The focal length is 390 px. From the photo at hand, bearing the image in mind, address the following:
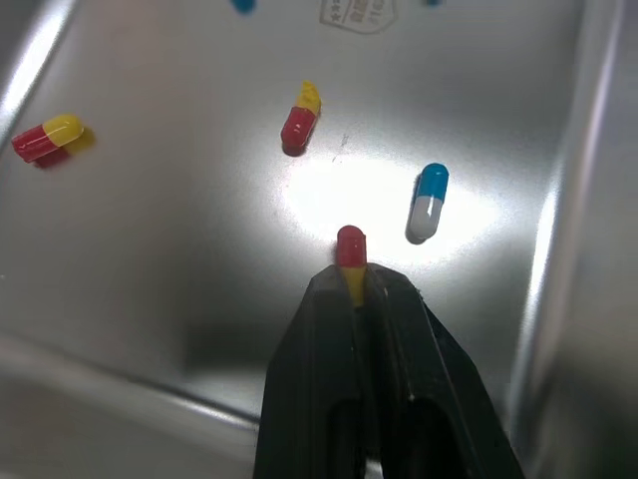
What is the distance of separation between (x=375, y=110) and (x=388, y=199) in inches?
1.13

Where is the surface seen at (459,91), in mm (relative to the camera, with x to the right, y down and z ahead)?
(42, -45, 120)

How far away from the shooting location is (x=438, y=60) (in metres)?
0.123

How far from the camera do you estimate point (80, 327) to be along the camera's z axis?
105 mm

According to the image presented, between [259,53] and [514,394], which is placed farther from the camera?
[259,53]

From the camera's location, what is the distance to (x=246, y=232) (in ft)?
0.363

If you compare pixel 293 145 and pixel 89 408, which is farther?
pixel 293 145

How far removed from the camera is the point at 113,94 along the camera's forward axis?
0.122 meters

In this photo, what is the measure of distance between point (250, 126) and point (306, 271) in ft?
0.156

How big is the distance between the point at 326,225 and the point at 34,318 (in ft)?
0.273

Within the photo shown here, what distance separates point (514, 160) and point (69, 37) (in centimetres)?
14.6

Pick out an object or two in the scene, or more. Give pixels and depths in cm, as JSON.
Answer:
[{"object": "red-yellow capsule", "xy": [349, 250], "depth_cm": 10.0}, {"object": "blue-white capsule", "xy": [429, 203], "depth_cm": 10.6}]

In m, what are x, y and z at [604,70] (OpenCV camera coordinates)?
(0.084, -0.050, 0.116)

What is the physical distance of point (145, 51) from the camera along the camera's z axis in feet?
0.410

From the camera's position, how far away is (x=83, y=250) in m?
0.111

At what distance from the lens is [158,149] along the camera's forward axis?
117 mm

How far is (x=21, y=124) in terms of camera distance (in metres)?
0.120
